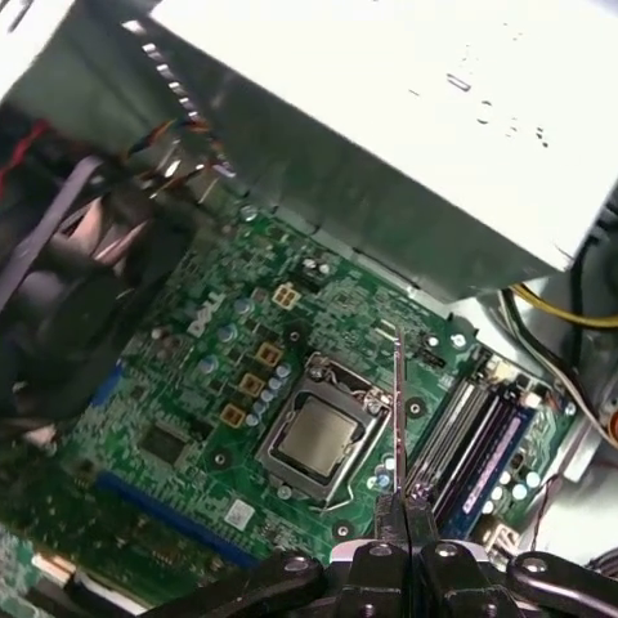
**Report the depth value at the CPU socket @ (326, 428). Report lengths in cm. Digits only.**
26.5

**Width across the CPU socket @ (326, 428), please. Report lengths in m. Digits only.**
0.049

